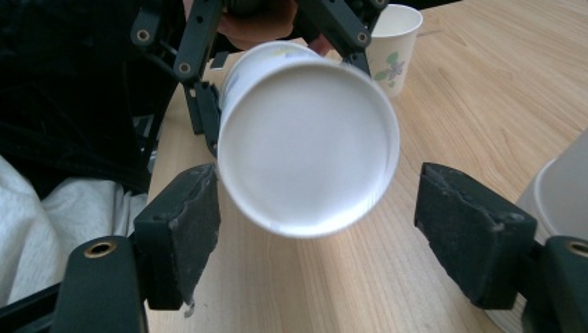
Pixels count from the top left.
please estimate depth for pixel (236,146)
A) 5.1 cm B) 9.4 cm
B
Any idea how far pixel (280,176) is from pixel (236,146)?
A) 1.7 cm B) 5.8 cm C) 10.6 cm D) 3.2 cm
A
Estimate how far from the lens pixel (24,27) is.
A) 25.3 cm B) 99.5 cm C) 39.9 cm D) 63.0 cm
A
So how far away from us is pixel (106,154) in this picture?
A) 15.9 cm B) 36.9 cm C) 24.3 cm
B
